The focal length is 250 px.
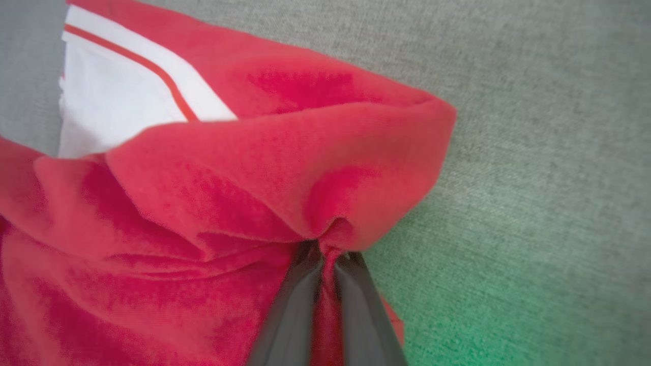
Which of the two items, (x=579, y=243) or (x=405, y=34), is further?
(x=405, y=34)

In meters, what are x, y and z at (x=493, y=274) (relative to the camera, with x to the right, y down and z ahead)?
(0.054, 0.030, 0.079)

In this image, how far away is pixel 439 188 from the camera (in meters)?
0.086

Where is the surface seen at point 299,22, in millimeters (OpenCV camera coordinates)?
(-11, -70, 108)

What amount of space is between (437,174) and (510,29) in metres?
0.061

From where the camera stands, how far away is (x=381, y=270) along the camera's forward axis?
8.7 centimetres

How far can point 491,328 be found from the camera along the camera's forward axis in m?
0.077

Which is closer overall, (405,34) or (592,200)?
(592,200)

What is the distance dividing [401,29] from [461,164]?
2.28 inches

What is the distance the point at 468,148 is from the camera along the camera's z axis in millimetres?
86

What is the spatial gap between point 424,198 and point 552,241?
0.132 feet

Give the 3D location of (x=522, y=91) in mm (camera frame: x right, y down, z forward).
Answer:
(67, -31, 84)

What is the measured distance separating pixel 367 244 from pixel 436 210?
0.027m

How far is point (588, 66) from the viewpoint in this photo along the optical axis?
80 mm

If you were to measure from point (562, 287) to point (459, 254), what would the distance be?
0.102 ft

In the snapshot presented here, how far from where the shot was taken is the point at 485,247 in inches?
3.18

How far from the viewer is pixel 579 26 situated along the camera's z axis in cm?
8.2

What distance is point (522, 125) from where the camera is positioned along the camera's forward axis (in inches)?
3.24

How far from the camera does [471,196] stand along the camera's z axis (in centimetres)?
8.3
